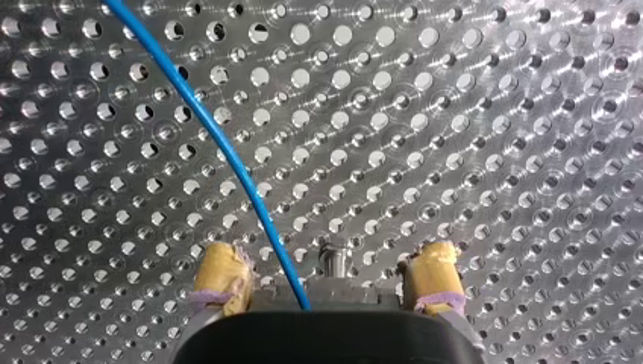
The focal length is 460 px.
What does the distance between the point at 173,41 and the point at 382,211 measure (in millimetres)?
136

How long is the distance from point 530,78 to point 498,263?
0.102 metres

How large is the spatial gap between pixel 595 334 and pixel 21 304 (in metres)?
0.351

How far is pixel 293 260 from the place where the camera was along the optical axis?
0.264 metres

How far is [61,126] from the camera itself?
0.239 m

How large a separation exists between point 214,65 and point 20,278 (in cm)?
18.1

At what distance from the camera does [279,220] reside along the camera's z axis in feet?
0.834

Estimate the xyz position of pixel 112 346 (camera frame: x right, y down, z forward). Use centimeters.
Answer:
(-13.5, 9.8, 29.5)

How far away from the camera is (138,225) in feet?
0.852

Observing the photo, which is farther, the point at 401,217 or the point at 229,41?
the point at 401,217

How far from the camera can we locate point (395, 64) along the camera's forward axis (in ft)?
0.718

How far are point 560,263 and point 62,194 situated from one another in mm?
280

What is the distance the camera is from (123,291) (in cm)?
28.0

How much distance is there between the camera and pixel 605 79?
0.713 ft

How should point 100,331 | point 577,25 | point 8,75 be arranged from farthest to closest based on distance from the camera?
point 100,331, point 8,75, point 577,25

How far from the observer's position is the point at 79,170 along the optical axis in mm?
248

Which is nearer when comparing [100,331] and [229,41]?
[229,41]

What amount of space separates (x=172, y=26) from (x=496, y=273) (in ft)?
0.708

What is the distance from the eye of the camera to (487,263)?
25.9cm

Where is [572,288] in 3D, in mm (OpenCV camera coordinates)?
(143, 54, 263)

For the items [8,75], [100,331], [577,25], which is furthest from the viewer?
[100,331]

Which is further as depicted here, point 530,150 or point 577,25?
point 530,150

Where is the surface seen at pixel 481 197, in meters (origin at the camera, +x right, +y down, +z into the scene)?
(0.084, 0.002, 0.243)
